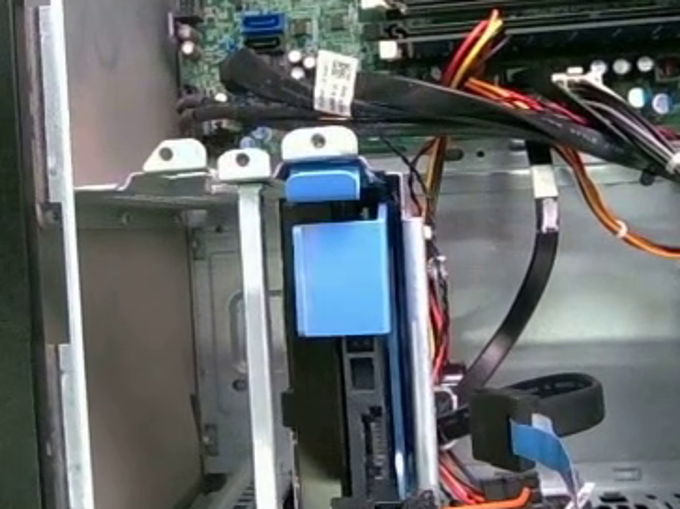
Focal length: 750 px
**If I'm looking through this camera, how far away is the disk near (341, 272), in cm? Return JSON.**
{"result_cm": 17.1}

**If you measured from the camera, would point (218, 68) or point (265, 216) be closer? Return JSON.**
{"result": "point (265, 216)"}

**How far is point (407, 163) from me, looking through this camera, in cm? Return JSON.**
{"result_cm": 26.1}

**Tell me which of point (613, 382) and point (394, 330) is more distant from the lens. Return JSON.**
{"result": "point (613, 382)"}

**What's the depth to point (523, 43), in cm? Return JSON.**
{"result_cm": 28.2}

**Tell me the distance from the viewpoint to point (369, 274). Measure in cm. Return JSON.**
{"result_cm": 17.1}

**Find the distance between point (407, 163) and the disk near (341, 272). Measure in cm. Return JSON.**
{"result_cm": 10.0}

